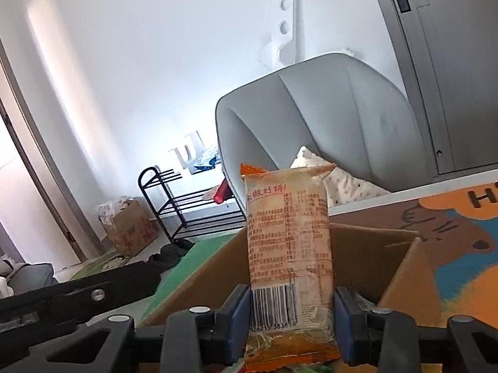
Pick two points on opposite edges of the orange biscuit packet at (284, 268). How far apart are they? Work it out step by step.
Real span ≈ 3.3 cm
Opposite edges: (248, 269), (333, 267)
Span in pixels = √((333 − 248)² + (269 − 267)²) = 85 px
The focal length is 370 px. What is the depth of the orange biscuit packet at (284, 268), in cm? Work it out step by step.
Distance = focal length × real span / span in pixels = 370 × 3.3 / 85 = 14.4 cm
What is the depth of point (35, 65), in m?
2.137
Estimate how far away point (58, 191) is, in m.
2.418
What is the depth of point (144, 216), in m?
2.486
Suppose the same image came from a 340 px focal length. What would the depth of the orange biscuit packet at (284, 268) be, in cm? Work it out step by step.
Distance = focal length × real span / span in pixels = 340 × 3.3 / 85 = 13.2 cm
